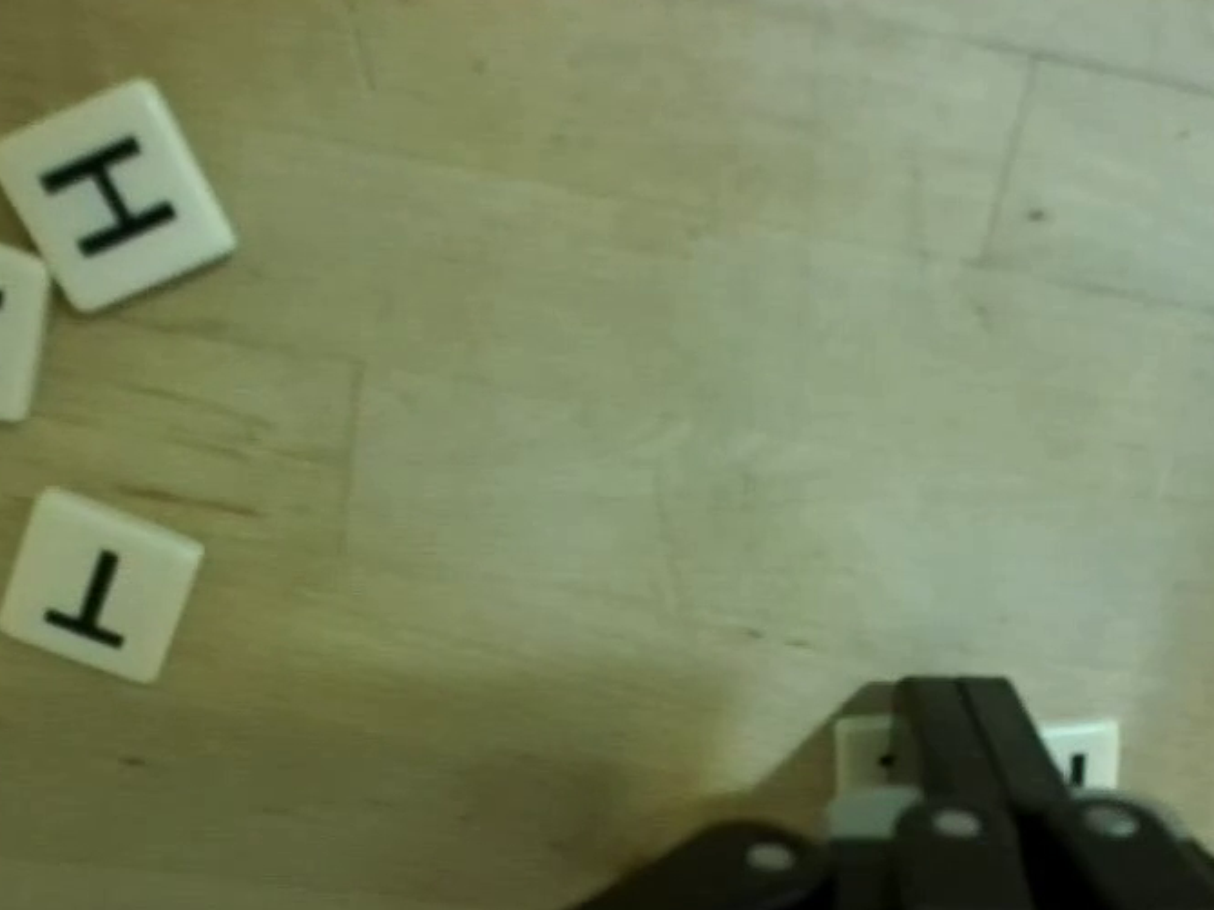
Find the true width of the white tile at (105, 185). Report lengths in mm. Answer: Close to 19 mm.
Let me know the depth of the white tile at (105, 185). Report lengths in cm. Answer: Somewhere near 13.9 cm.
